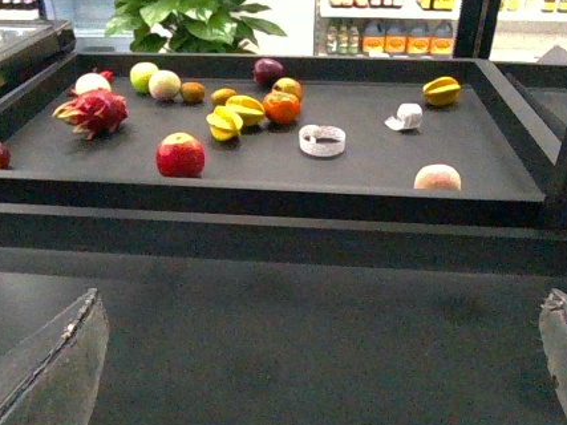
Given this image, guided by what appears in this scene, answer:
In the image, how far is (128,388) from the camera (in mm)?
620

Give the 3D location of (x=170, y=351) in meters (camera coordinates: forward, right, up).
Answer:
(0.666, -0.141, -0.173)

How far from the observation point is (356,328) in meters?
0.701

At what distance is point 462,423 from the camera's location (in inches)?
23.29

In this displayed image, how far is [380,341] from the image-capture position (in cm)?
68.3

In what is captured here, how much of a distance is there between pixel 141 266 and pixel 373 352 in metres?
0.364

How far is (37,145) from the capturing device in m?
1.120

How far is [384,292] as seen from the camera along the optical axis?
2.476ft

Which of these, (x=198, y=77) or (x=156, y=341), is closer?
(x=156, y=341)

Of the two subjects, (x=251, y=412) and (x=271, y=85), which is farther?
(x=271, y=85)

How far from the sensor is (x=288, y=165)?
1.066 meters

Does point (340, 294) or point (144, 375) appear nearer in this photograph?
point (144, 375)

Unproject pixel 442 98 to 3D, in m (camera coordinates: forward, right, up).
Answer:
(1.303, 0.393, 0.281)

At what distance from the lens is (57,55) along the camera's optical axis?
4.535ft

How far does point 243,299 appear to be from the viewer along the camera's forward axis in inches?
29.23

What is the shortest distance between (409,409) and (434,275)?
0.773ft

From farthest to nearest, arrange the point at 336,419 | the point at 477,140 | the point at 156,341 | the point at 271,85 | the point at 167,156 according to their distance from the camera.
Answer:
1. the point at 271,85
2. the point at 477,140
3. the point at 167,156
4. the point at 156,341
5. the point at 336,419

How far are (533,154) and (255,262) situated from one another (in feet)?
1.951

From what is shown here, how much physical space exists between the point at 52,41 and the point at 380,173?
3.061ft

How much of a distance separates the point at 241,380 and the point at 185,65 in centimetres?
107.3

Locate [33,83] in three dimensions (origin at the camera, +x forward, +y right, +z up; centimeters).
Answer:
(123.9, -60.2, 31.2)

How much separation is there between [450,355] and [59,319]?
645 mm

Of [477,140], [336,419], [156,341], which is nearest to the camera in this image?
[336,419]
